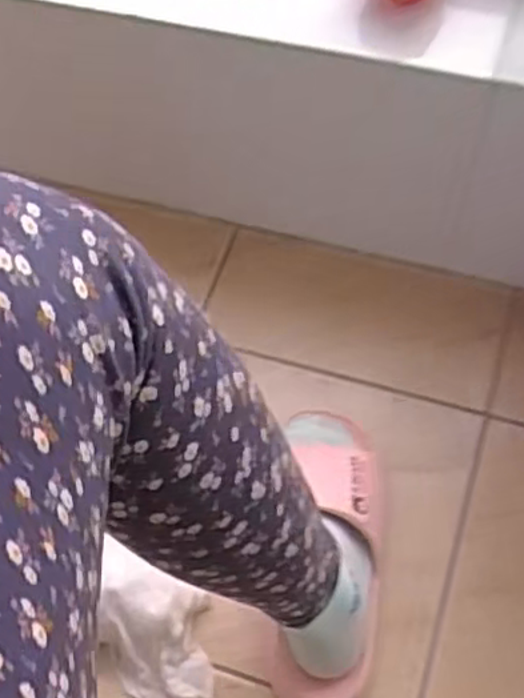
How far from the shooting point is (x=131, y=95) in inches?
32.53

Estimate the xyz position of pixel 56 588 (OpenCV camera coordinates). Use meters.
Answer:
(-0.077, 0.090, 0.301)

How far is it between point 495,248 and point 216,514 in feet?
1.743

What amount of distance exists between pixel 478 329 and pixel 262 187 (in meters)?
0.269

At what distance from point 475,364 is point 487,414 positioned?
52 mm

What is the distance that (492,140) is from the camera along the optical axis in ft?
2.418

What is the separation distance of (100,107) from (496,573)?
58.9 centimetres

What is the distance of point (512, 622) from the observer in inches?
27.73

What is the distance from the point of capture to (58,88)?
839 millimetres

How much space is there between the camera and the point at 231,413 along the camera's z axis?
412 mm

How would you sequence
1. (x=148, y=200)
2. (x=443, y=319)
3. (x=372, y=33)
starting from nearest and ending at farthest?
(x=372, y=33), (x=443, y=319), (x=148, y=200)

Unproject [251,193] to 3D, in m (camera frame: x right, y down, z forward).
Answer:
(-0.012, -0.166, 0.908)

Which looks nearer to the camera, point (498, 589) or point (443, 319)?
point (498, 589)

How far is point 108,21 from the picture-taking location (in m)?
0.736

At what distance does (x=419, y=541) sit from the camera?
0.750 meters

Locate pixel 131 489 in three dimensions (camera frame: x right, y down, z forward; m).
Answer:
(-0.063, 0.068, 0.394)

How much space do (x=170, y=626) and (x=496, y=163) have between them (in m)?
0.494

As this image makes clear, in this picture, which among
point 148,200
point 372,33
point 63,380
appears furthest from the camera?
point 148,200

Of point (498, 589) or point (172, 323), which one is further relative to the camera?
point (498, 589)

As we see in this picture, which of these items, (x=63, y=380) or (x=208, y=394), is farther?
(x=208, y=394)

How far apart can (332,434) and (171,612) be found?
0.210 meters

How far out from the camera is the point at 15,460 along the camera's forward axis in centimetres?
29.6

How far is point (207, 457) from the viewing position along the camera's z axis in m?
0.401
